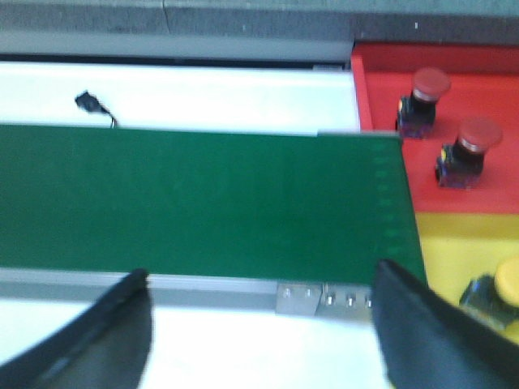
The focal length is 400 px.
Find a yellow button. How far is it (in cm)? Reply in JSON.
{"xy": [507, 273], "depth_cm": 28.9}
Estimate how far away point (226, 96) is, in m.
0.500
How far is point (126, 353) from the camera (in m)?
0.090
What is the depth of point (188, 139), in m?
0.367
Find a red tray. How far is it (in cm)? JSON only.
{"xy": [483, 73], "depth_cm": 51.0}
